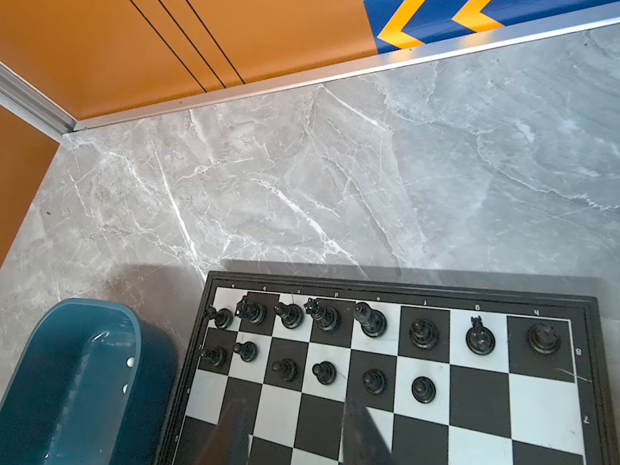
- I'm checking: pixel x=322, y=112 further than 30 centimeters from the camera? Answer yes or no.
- Yes
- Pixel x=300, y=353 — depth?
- 31.5 centimeters
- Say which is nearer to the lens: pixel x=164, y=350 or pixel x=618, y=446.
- Pixel x=618, y=446
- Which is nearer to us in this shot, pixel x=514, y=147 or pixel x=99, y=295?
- Pixel x=514, y=147
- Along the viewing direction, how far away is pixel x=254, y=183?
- 43.5 centimeters
